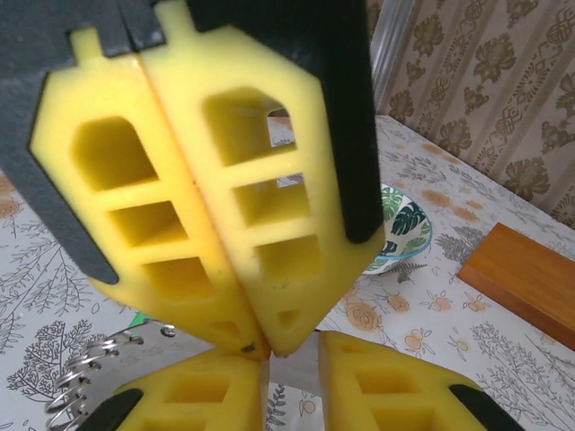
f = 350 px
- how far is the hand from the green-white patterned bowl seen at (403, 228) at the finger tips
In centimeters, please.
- ~26.6 cm
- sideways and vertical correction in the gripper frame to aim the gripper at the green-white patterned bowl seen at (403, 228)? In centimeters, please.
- 10.9 cm right, then 8.2 cm down
